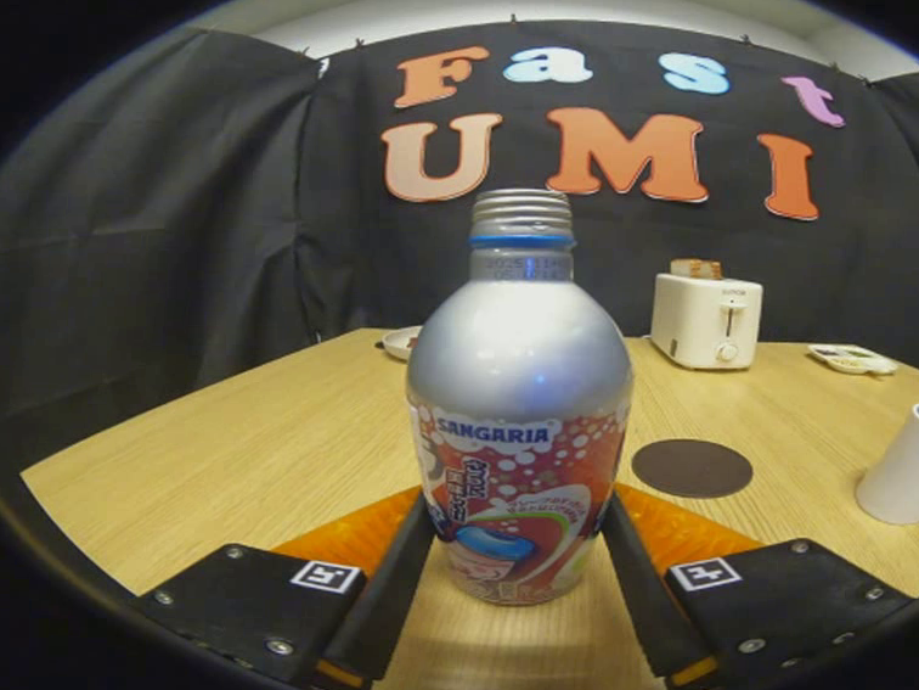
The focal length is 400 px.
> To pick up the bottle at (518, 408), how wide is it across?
About 2.5 inches, judging by the image.
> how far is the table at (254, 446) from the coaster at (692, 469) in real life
It comes to 14.0 inches.
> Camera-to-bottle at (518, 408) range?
Estimated at 3.8 inches.
